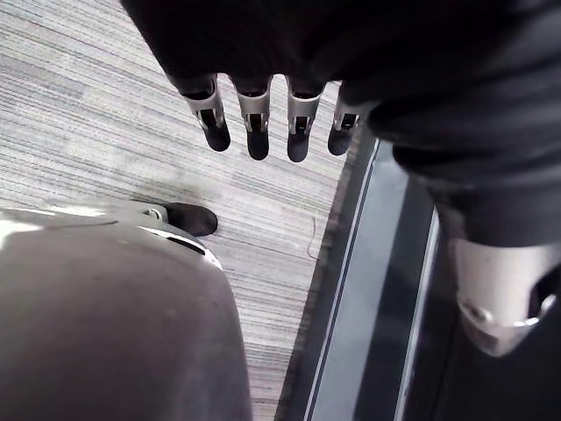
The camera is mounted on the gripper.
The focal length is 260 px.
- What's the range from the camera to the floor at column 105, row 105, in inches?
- 20.5 in.
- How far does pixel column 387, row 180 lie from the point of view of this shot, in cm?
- 57.8 cm.
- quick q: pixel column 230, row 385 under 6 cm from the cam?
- No.
